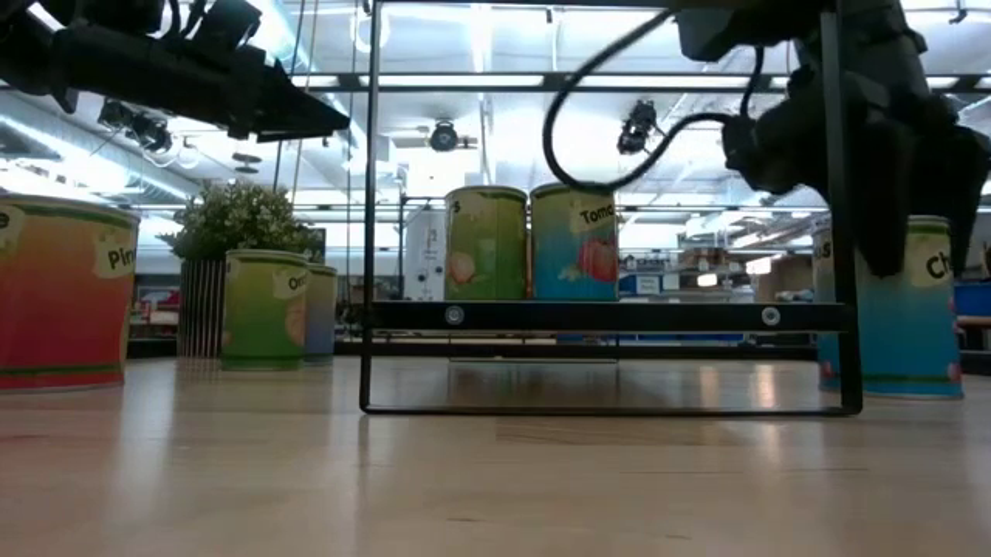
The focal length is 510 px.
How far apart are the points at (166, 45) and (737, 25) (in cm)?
42.4
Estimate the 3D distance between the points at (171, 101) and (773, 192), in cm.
48.0
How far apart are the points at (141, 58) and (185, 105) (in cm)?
4.3
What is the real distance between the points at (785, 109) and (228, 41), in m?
0.424
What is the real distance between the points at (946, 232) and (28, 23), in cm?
65.4
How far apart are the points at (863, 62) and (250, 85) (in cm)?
40.7
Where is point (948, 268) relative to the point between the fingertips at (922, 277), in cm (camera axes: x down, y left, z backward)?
-0.6, -3.3, -2.0
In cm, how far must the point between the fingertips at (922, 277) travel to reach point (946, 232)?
4.9
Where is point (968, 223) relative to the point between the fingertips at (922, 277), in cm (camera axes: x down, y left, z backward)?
-3.3, -4.0, -1.4
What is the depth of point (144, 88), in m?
0.406
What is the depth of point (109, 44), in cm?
38.8
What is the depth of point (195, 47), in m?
0.414
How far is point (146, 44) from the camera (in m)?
0.402
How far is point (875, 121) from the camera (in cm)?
25.7
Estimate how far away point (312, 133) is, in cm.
52.7
